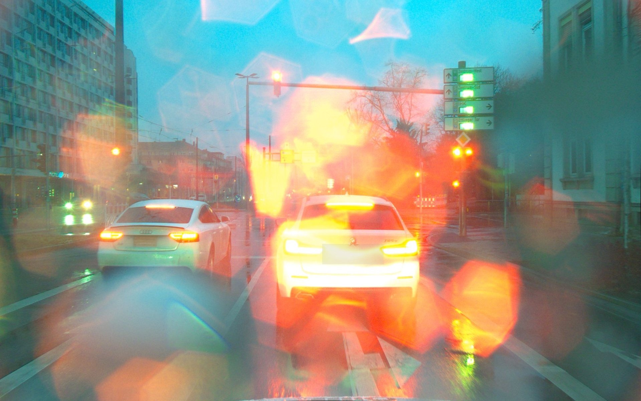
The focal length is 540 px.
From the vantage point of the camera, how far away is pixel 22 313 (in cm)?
676

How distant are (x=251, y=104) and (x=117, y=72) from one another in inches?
1987

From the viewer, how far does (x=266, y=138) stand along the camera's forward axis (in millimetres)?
72226

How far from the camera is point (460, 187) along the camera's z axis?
613cm

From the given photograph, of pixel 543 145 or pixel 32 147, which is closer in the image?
pixel 543 145

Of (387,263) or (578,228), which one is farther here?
(578,228)

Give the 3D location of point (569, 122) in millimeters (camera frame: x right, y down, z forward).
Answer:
(9156, -2689, 20223)

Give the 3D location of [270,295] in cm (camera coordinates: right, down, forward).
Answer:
(-62, 105, 606)

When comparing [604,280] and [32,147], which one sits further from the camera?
[32,147]

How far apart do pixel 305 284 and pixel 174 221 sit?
3322 millimetres

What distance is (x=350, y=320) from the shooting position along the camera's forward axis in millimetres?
6150

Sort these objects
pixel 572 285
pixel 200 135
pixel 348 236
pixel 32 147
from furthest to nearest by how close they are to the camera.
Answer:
1. pixel 32 147
2. pixel 200 135
3. pixel 572 285
4. pixel 348 236

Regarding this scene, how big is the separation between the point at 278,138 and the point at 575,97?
5514cm

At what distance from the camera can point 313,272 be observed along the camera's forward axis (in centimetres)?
615

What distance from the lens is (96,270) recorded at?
8.29 meters

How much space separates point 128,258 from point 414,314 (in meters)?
4.65

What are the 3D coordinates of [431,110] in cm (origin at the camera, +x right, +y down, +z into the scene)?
(390, -307, 1994)

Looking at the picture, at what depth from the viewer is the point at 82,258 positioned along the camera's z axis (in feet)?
27.0

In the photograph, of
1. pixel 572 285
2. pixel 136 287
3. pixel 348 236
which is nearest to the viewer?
pixel 348 236

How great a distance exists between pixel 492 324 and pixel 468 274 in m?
0.72

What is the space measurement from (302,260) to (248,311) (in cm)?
84

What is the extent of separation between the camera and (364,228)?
20.4ft

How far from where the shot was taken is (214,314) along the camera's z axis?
8.75 metres
